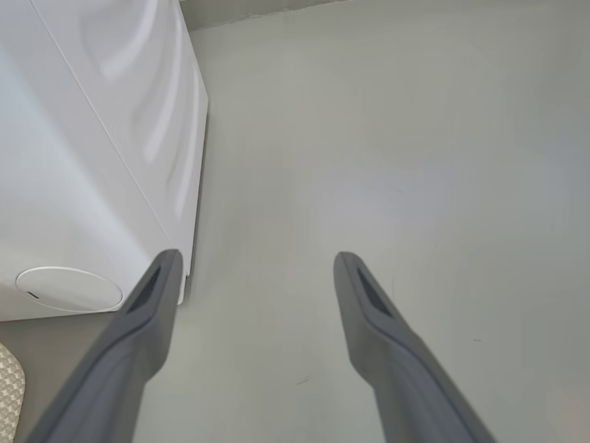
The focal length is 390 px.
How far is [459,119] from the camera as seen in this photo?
57.2 cm

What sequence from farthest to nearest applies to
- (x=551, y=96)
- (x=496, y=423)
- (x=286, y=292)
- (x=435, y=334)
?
1. (x=551, y=96)
2. (x=286, y=292)
3. (x=435, y=334)
4. (x=496, y=423)

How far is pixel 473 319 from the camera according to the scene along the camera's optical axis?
0.401 metres

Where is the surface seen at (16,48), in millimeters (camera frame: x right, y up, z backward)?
(-155, 96, -189)

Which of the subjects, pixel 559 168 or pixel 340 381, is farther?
pixel 559 168

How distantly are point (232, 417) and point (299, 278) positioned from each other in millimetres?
159

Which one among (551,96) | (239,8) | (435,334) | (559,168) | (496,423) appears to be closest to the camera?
(496,423)

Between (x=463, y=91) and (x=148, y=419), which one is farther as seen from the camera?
(x=463, y=91)

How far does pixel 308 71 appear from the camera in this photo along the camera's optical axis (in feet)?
2.300

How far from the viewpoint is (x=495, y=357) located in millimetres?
377

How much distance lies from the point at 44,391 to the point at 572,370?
0.518 m

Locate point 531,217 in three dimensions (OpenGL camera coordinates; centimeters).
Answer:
(26.3, 0.5, -46.3)

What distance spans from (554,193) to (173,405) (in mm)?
482

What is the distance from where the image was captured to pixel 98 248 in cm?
32.4

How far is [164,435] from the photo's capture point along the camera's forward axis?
14.38 inches

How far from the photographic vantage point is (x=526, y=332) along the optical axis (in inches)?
15.26

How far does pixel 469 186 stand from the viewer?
50.0 cm

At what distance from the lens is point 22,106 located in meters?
0.203

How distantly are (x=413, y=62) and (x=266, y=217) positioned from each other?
0.396m

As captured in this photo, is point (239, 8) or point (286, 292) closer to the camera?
point (286, 292)

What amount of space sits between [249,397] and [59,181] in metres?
0.263

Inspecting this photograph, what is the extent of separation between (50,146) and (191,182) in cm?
27.7

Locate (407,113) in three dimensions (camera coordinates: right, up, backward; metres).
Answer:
(0.168, 0.162, -0.594)
